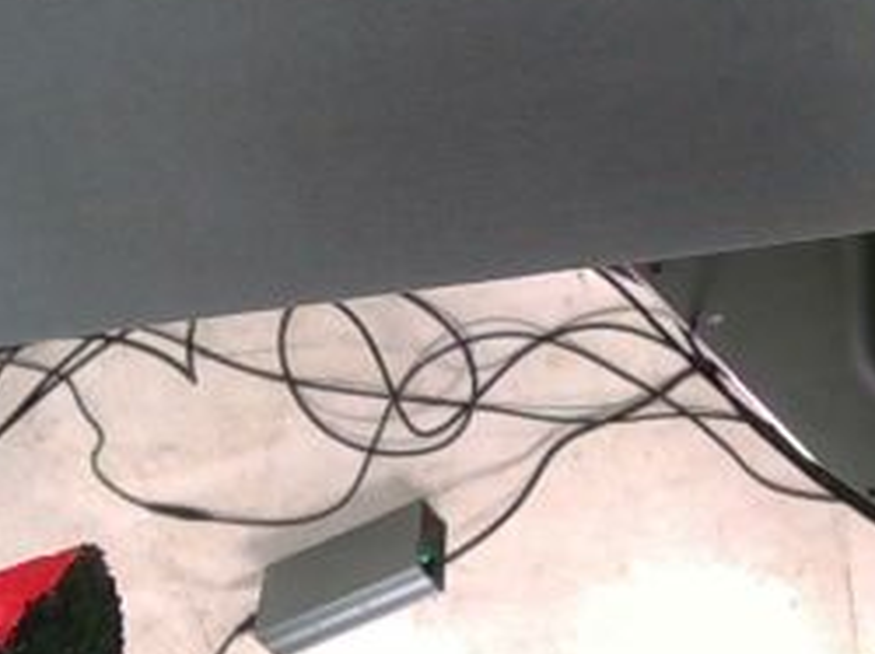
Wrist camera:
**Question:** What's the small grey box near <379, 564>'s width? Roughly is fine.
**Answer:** ~9 centimetres

